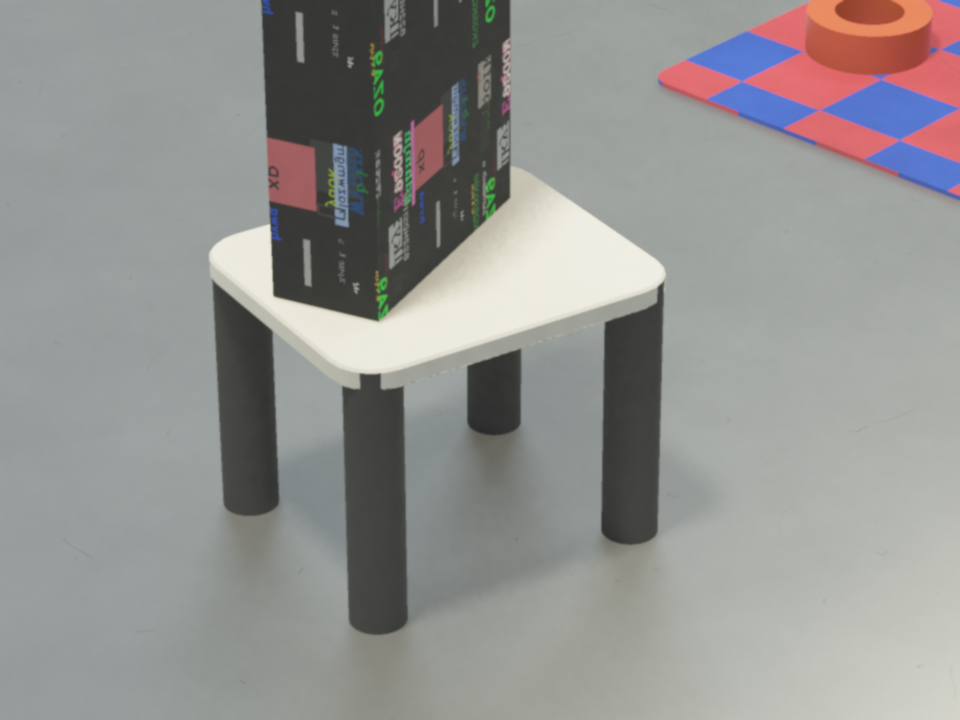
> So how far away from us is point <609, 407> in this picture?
3.8 ft.
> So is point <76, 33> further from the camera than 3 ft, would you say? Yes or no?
Yes.
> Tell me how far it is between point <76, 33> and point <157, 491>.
1.3 ft.
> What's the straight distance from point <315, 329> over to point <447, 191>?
0.2 ft.
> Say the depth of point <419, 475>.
4.0 ft.
